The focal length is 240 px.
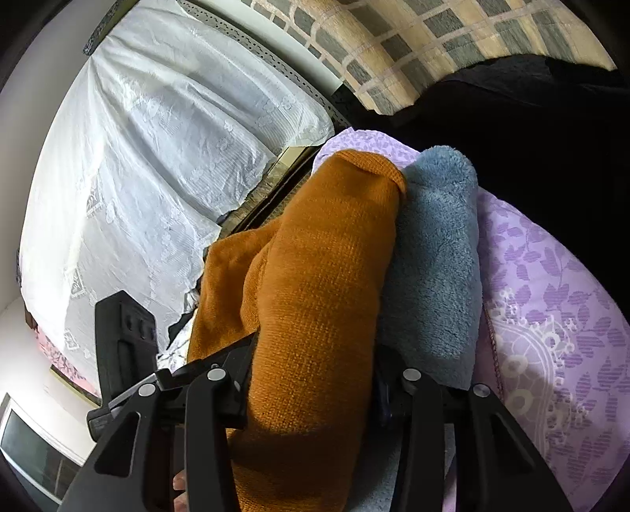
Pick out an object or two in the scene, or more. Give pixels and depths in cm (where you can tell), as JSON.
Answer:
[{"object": "grey-blue garment", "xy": [437, 256], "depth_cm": 11.0}, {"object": "white lace cloth", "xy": [149, 157]}]

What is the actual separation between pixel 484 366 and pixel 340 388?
8.0 centimetres

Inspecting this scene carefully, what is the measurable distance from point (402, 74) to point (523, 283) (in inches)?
8.77

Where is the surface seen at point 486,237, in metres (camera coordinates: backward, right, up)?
(-0.125, 0.106, 0.020)

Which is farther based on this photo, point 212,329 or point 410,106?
point 410,106

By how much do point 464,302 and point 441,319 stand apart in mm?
14

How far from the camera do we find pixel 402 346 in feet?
0.329

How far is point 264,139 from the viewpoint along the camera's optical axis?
0.596m

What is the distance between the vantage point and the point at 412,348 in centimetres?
9.9

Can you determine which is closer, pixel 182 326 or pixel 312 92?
pixel 312 92

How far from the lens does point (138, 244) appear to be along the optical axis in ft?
2.200

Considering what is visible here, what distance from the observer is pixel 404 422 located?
0.205 ft

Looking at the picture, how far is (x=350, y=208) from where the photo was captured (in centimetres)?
10.6

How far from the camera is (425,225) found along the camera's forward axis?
11.7 cm

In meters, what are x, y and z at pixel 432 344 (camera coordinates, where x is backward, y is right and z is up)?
(-0.097, 0.051, -0.034)

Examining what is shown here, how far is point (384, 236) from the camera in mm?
107

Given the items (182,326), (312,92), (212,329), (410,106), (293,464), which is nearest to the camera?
(293,464)
